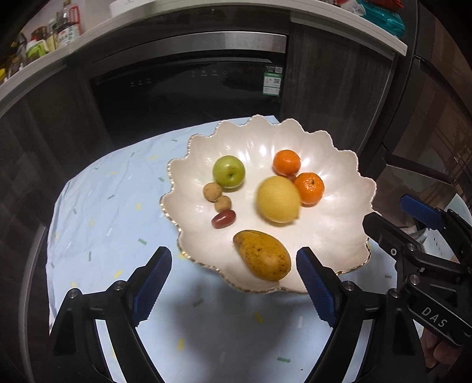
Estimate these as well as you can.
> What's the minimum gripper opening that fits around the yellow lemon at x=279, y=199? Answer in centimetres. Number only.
5.7
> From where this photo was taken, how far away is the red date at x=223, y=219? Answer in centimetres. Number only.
22.8
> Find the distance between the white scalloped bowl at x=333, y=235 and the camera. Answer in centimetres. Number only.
21.7
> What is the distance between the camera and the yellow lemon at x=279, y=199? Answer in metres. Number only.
0.204
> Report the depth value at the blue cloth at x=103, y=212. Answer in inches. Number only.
9.9
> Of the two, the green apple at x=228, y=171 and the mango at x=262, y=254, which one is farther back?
green apple
